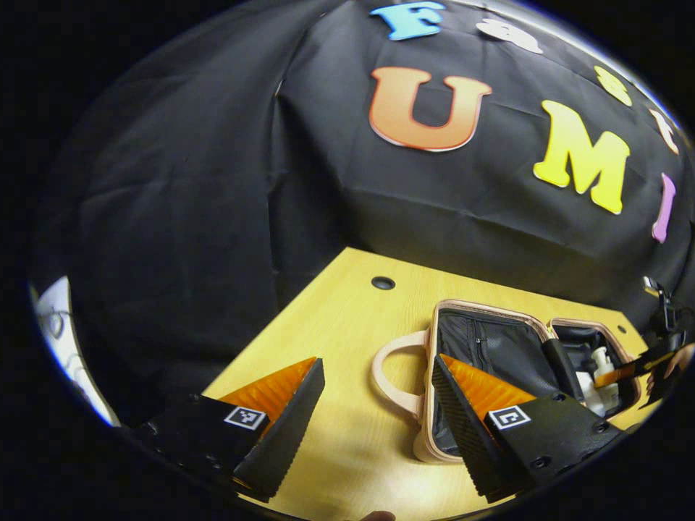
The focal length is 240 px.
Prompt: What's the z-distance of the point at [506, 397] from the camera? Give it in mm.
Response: Approximately 70 millimeters.

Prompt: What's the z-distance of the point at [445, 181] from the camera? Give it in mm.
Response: Approximately 490 millimeters.

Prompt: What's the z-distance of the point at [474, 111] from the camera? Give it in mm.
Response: Approximately 387 millimeters.

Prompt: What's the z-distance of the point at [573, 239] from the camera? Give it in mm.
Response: Approximately 397 millimeters.

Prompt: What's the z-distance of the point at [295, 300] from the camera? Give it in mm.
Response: Approximately 392 millimeters.

